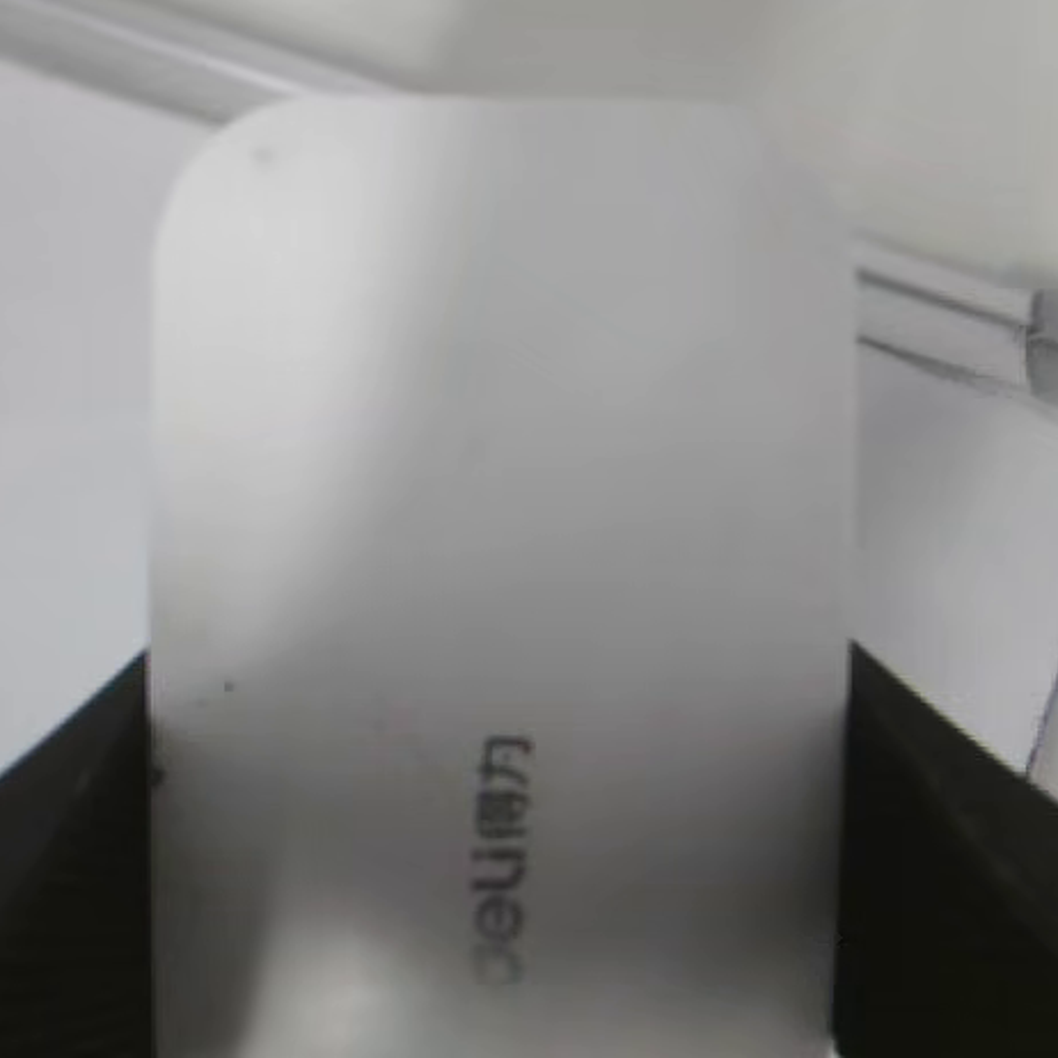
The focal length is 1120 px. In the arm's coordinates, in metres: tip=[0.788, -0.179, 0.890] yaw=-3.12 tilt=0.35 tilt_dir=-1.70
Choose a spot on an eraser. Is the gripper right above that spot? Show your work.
Eraser: at (495, 580)
Where the gripper would land: (493, 702)
Offset right in the image ≈ -0.002 m
Offset up in the image ≈ 0.018 m
Image right, in the arm's axes = (cos(yaw), sin(yaw)) = (cos(-3.12), sin(-3.12)) = (-1.000, -0.022)
Image up, in the arm's axes = (-sin(yaw), cos(yaw)) = (0.022, -1.000)
Move = offset right × image right + offset up × image up = -0.002 × (-1.000, -0.022) + 0.018 × (0.022, -1.000) = (0.002, -0.018) m
Goal = tip + move = (0.788, -0.179) + (0.002, -0.018) = (0.790, -0.197) m
Length of the move = √(0.002² + (-0.018)²) = 0.018 m
Lined up (within 0.02 m)? 0.018 < 0.02, so yes
